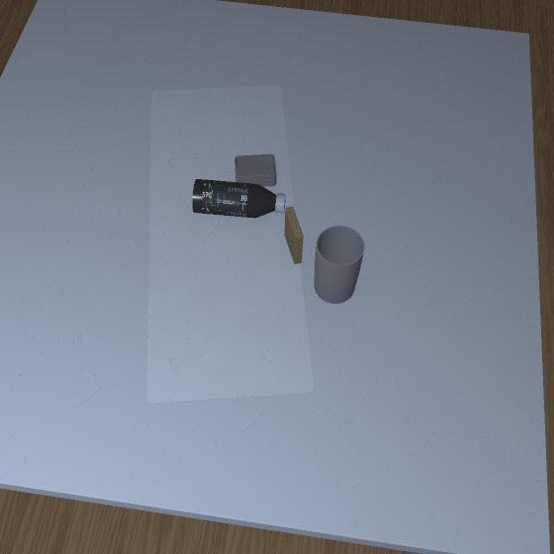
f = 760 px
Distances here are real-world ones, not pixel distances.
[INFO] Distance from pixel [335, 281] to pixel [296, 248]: 0.09 meters
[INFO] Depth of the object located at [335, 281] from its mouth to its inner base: 0.10 meters
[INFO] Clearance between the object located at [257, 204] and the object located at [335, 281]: 0.11 meters
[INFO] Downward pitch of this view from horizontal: 58°
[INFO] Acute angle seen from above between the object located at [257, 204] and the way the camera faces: 85°
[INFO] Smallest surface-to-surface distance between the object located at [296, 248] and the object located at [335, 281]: 0.03 meters
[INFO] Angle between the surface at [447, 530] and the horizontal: 0°
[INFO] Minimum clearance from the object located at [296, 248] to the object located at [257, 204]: 0.03 meters
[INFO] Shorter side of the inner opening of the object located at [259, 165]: 0.04 meters
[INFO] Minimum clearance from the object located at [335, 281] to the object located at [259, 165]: 0.18 meters
